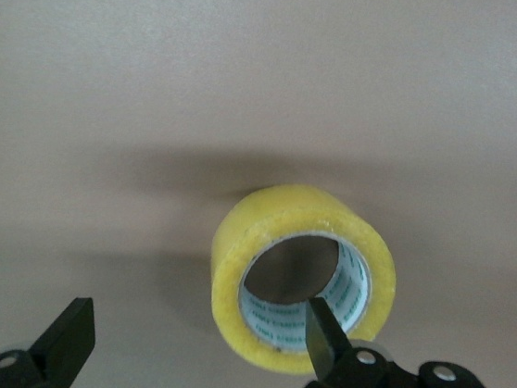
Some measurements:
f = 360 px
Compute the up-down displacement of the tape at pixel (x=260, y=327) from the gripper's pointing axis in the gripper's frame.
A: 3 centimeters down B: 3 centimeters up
A
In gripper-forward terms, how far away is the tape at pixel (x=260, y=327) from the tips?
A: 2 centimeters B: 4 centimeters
B
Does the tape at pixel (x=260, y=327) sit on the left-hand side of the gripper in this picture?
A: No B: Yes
A
